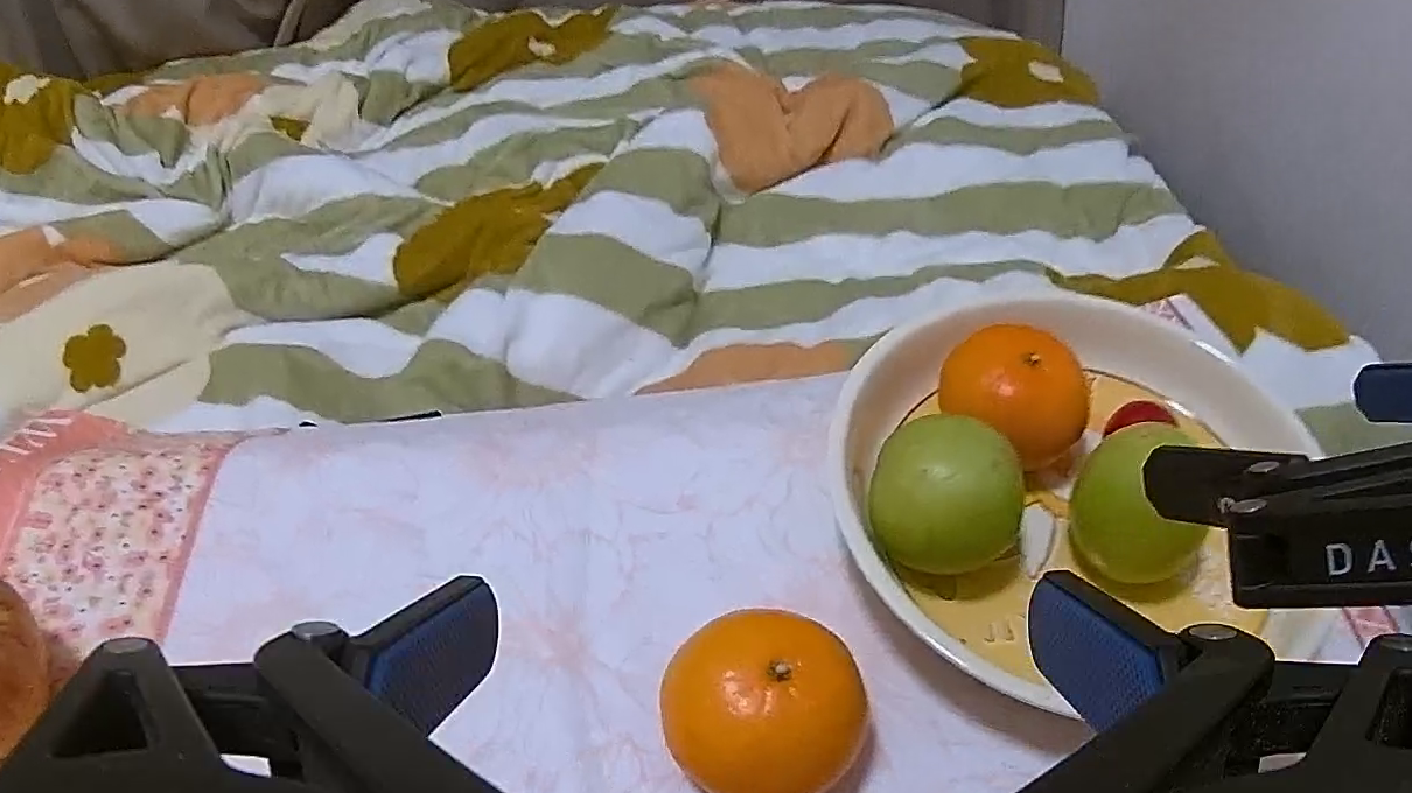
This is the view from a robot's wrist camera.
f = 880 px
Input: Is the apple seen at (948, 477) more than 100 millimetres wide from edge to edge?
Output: No
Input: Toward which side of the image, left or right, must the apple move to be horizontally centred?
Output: left
